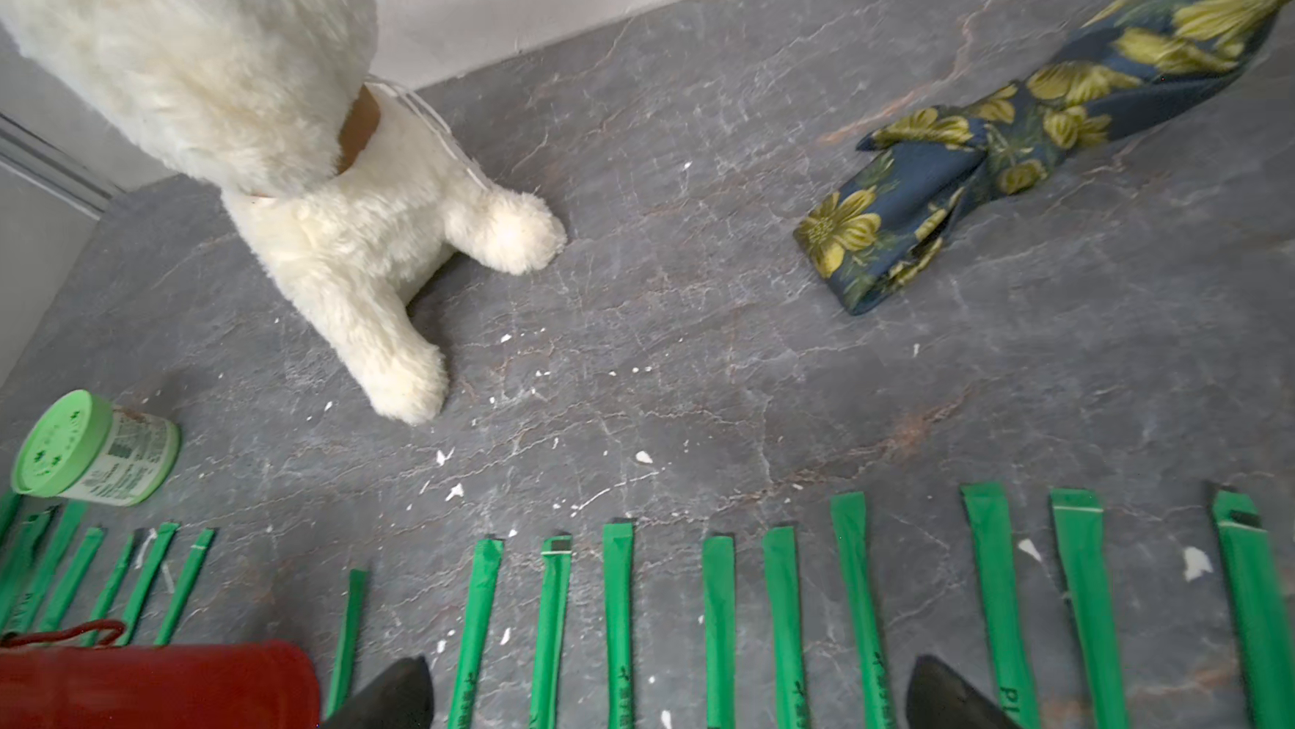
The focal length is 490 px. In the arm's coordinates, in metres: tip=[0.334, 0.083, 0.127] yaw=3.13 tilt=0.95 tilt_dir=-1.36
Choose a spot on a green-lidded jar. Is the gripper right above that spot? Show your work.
Green-lidded jar: pixel (97, 451)
Going straight down, the gripper lands at: (765, 670)
Offset right in the image ≈ -0.421 m
Offset up in the image ≈ 0.112 m
Image right, in the arm's axes = (cos(yaw), sin(yaw)) = (cos(3.13), sin(3.13)) = (-1.000, 0.012)
Image up, in the arm's axes = (-sin(yaw), cos(yaw)) = (-0.012, -1.000)
Move = offset right × image right + offset up × image up = -0.421 × (-1.000, 0.012) + 0.112 × (-0.012, -1.000) = (0.420, -0.117) m
New position = tip + move = (0.334, 0.083) + (0.420, -0.117) = (0.754, -0.034) m
Distance to move = √(0.420² + (-0.117)²) = 0.436 m
Lined up (within 0.02 m)? 0.436 ≥ 0.02, so no
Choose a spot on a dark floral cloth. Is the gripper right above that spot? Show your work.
Dark floral cloth: pixel (1164, 48)
Going straight down, the gripper lands at: (765, 670)
Offset right in the image ≈ 0.178 m
Offset up in the image ≈ 0.205 m
Image right, in the arm's axes = (cos(yaw), sin(yaw)) = (cos(3.13), sin(3.13)) = (-1.000, 0.012)
Image up, in the arm's axes = (-sin(yaw), cos(yaw)) = (-0.012, -1.000)
Move = offset right × image right + offset up × image up = 0.178 × (-1.000, 0.012) + 0.205 × (-0.012, -1.000) = (-0.180, -0.203) m
New position = tip + move = (0.334, 0.083) + (-0.180, -0.203) = (0.154, -0.120) m
Distance to move = √((-0.180)² + (-0.203)²) = 0.271 m
Lined up (within 0.02 m)? 0.271 ≥ 0.02, so no
